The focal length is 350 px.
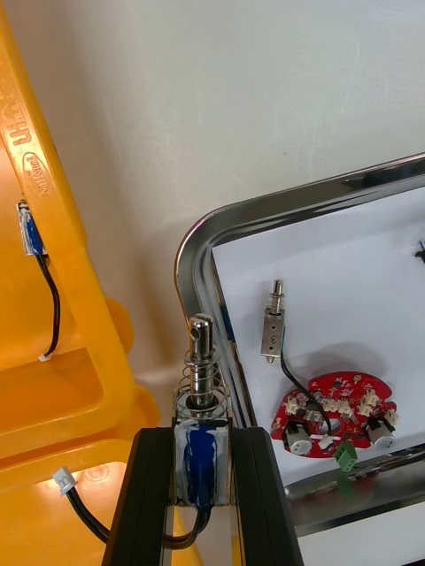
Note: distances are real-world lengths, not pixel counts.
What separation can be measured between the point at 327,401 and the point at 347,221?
0.129 metres

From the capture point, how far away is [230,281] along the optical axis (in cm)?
23.2

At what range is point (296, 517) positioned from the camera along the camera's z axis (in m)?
0.267

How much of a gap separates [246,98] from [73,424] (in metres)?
0.206

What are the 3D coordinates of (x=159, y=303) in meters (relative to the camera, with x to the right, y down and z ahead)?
(-0.030, 0.020, 0.235)

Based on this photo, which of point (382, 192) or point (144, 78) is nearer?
point (144, 78)

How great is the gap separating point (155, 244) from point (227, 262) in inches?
1.88

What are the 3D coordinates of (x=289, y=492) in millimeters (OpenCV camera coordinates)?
(70, 179, 282)

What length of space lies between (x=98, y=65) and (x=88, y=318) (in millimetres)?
142

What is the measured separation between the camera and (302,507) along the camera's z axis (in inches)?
10.76

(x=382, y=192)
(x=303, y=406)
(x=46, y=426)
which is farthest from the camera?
(x=303, y=406)

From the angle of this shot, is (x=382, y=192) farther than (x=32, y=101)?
Yes

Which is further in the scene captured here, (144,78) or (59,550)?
(59,550)

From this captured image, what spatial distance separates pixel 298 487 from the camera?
0.283m

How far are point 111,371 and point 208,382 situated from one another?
3.50 inches

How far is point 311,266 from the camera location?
23.5 cm

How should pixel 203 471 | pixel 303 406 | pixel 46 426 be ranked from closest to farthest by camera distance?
pixel 203 471 < pixel 46 426 < pixel 303 406

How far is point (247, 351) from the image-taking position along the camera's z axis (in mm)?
248

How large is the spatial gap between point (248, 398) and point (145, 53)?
237 millimetres

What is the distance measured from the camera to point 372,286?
244 millimetres

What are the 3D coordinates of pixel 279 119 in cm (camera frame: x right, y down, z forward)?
(4.6, -9.5, 21.2)

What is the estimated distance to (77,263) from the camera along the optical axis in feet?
0.504

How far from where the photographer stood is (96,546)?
0.920ft
